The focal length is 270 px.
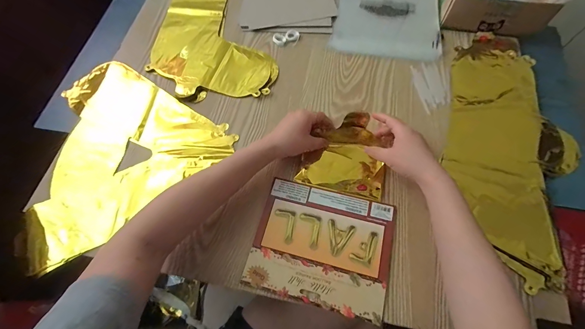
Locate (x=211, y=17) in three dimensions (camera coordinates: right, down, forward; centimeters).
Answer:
(-17.6, -31.9, 58.7)

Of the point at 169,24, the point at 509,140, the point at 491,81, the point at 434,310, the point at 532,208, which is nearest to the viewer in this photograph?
the point at 434,310

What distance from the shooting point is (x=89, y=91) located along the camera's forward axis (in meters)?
0.533

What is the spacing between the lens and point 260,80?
51.2 centimetres

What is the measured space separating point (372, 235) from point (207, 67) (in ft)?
1.413

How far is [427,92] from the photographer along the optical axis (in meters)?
0.492

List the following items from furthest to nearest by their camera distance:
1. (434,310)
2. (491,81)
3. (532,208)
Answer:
1. (491,81)
2. (532,208)
3. (434,310)

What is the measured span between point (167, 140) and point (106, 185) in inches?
4.82

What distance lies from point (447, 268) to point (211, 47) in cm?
55.5

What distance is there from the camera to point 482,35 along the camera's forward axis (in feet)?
1.772

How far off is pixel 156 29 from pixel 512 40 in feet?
2.400

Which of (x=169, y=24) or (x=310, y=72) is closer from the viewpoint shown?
(x=310, y=72)

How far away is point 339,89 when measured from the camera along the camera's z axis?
50.7cm

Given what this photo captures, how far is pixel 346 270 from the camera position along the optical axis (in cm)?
37.6

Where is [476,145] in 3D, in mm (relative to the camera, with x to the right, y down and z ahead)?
(303, -31, 446)

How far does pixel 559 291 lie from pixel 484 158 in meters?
0.199

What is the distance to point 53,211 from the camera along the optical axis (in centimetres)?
43.7

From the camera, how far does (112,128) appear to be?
49.4cm

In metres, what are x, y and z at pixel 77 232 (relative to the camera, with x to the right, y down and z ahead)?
(-0.340, 0.107, 0.428)

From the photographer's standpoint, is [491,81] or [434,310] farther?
[491,81]

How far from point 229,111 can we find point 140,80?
0.630 ft

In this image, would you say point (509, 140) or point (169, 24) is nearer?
point (509, 140)

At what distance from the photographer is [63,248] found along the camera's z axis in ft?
1.362
